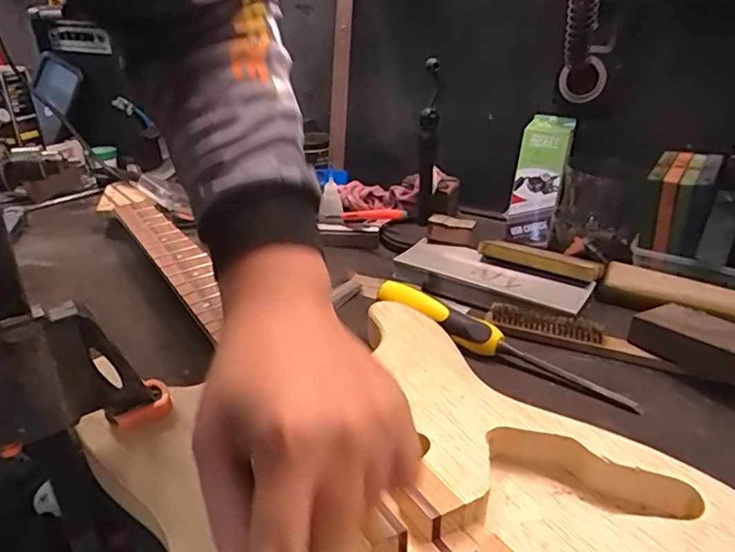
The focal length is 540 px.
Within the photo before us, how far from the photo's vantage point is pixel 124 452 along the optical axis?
34.0 centimetres

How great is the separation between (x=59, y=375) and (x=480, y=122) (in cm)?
65.7

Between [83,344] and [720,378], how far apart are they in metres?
0.47

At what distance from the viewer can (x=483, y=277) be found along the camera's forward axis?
56.8 cm

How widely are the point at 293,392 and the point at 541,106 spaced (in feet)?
1.82

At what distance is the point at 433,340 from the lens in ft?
1.47

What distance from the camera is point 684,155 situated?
1.970ft

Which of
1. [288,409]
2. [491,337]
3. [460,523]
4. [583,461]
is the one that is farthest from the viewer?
[491,337]

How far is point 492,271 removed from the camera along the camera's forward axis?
573 mm

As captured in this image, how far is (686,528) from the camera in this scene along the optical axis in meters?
0.29

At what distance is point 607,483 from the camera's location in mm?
338

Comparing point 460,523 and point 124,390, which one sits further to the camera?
point 124,390

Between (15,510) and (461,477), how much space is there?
0.73 m

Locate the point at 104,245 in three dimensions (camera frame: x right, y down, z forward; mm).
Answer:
(-357, -42, 731)

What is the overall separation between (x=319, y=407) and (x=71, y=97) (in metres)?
0.96

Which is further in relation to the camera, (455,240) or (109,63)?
(109,63)

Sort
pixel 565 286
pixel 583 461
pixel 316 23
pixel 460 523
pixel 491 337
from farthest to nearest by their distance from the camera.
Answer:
pixel 316 23 → pixel 565 286 → pixel 491 337 → pixel 583 461 → pixel 460 523

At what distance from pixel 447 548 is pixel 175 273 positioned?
0.36 meters

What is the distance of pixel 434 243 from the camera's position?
0.63m

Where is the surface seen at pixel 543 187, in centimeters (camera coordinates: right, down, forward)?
(20.9, -10.5, 64.1)

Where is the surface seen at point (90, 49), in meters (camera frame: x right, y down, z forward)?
(-0.475, -0.389, 0.923)

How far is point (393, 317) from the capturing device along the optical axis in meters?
0.47

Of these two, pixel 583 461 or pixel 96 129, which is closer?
pixel 583 461
